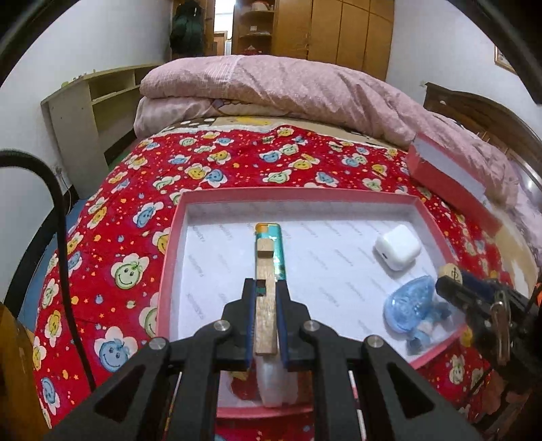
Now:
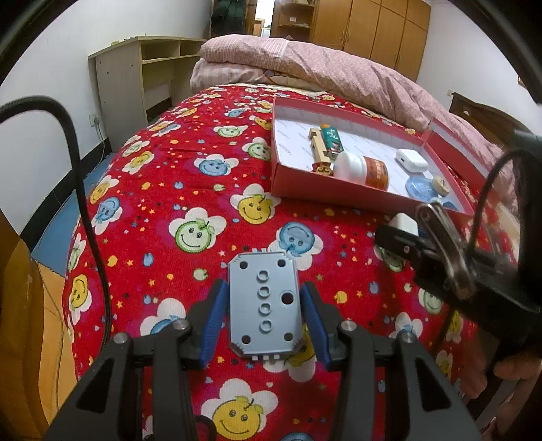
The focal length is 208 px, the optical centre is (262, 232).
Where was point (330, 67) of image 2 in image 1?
[288, 83]
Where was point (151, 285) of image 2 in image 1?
moved
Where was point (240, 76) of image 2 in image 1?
[184, 112]
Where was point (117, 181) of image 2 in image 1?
[45, 352]
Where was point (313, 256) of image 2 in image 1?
out of view
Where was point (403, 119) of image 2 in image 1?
[381, 131]
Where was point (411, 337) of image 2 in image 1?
on the gripper
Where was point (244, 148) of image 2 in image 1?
[141, 318]
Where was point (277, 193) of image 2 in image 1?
hidden
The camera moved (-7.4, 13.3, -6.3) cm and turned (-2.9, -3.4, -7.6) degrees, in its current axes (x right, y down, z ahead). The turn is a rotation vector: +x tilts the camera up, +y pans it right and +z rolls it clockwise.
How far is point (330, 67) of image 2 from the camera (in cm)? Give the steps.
In image 1: (288, 83)
Lens distortion: too large to triangulate
Estimated depth ≈ 54.4 cm
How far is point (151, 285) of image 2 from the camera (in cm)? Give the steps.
In image 1: it moved, so can't triangulate
Estimated depth ≈ 11.5 cm
